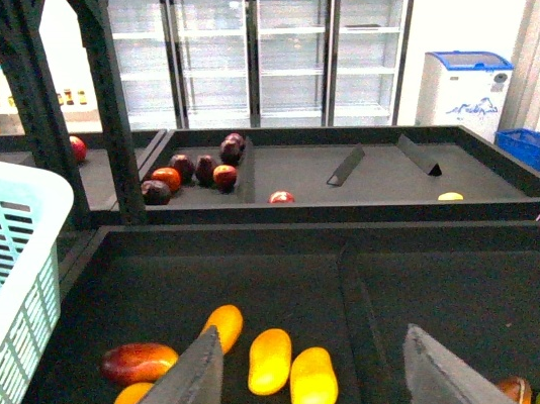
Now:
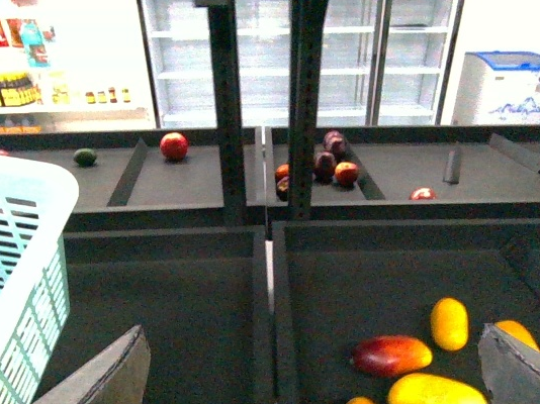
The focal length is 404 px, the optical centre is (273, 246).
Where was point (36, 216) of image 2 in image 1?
[30, 220]
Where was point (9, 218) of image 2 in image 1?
[2, 222]
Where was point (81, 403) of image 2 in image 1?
on the gripper
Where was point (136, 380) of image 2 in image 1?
on the gripper
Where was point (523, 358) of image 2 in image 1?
on the gripper
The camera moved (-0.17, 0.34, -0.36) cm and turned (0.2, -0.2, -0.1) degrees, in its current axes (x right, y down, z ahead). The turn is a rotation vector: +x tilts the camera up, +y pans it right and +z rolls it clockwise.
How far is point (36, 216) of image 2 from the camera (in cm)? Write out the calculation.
In image 1: (30, 220)
Lens distortion: small
Corrected for the turn = (30, 220) rotated by (-0.2, 0.2, 0.1) degrees = (32, 221)
Disparity in y = 221 - 216 = 5 px, too small to triangulate
Depth by eye ≈ 51.7 cm
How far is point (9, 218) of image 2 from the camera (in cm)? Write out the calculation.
In image 1: (2, 222)
Lens distortion: small
Corrected for the turn = (2, 222) rotated by (-0.2, 0.2, 0.1) degrees = (4, 223)
Disparity in x = 4 - 9 = -5 px, too small to triangulate
Depth by eye ≈ 38.2 cm
